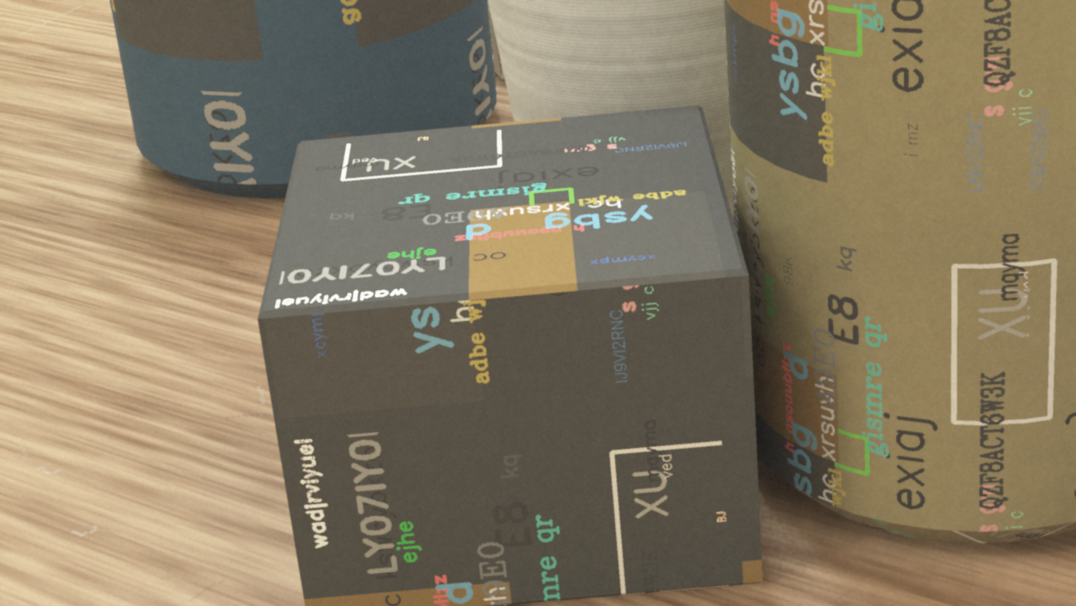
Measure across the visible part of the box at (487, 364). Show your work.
Actual size: about 6.8 cm
Endpoints: (268, 384), (751, 342)
Apparent size = sqrt((751 - 268)^2 + (384 - 342)^2) = 485 px
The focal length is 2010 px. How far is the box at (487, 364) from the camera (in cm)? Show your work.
Depth = focal length * actual size / apparent size = 2010 * 6.8 / 485 = 28.2 cm
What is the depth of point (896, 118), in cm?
27.3
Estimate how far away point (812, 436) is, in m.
0.30
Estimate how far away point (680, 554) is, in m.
0.30
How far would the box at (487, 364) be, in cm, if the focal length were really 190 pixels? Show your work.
Depth = focal length * actual size / apparent size = 190 * 6.8 / 485 = 2.7 cm
